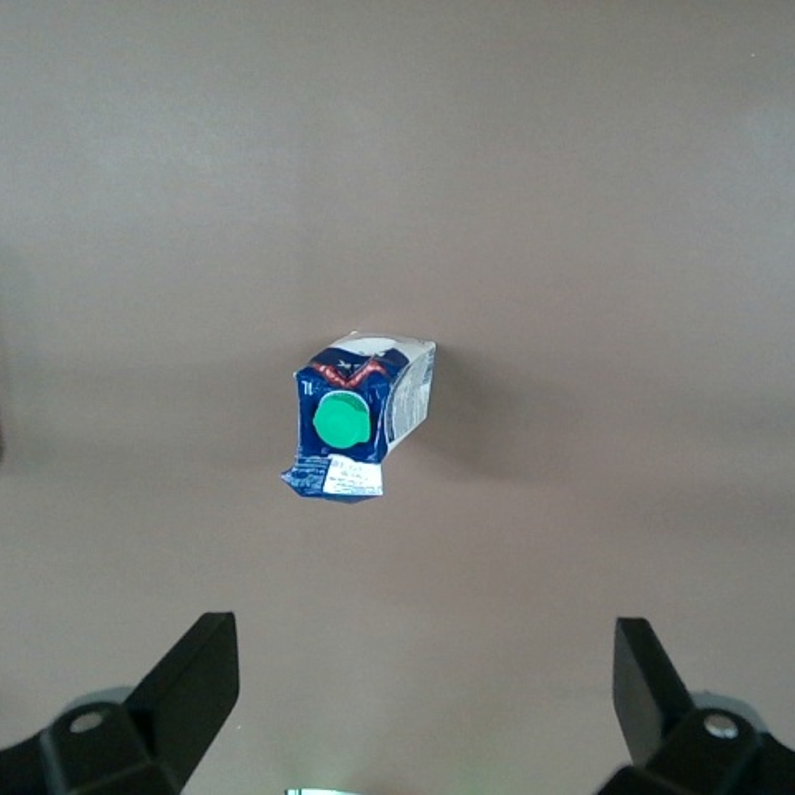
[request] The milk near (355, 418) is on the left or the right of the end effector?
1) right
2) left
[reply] 2
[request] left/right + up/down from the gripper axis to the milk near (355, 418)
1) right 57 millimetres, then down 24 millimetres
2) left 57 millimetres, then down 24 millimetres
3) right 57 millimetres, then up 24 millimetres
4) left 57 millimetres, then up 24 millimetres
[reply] 4
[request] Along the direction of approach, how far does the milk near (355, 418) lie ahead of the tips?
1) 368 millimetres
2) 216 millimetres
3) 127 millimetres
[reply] 2
